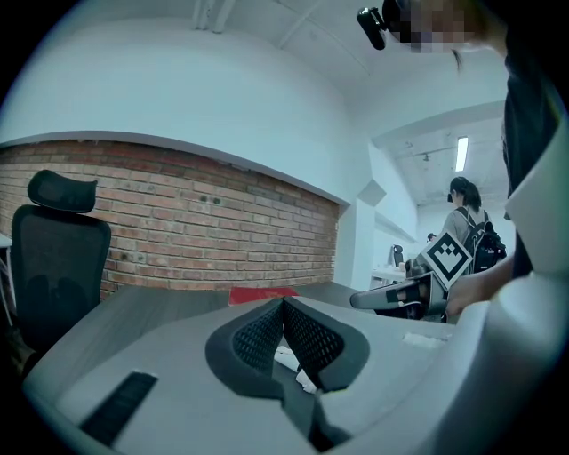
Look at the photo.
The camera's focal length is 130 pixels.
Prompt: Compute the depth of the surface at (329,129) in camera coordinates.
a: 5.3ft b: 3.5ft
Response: b

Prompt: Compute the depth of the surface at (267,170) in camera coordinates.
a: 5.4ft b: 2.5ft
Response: b

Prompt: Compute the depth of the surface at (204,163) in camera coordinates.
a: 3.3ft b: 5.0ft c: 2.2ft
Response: c

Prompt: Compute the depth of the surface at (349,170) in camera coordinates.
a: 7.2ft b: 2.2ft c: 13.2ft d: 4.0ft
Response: d

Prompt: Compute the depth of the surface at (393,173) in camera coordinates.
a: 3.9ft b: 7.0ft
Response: b

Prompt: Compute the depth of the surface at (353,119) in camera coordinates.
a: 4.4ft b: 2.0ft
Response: a

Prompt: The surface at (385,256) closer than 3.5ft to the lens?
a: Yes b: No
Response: b

